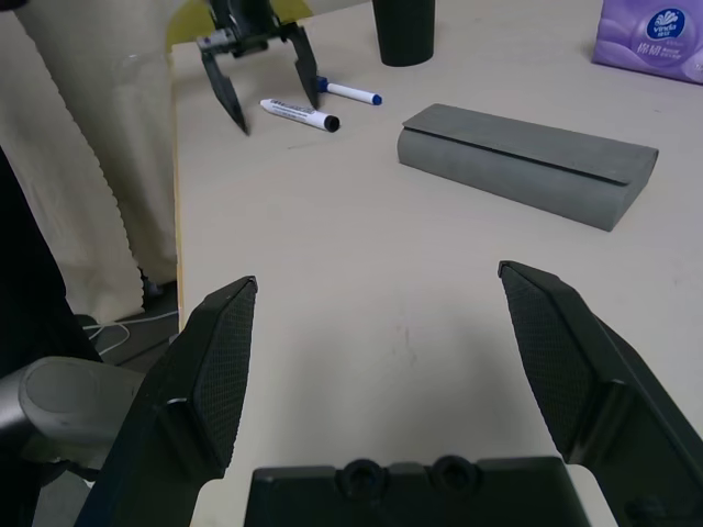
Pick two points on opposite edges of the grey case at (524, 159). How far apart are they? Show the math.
True size ≈ 5.6 cm
Endpoints: (516, 201), (532, 124)
Apparent size = sqrt((532 - 516)^2 + (201 - 124)^2) = 79 px
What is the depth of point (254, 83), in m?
0.535
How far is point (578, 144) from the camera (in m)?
0.272
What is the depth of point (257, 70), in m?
0.570
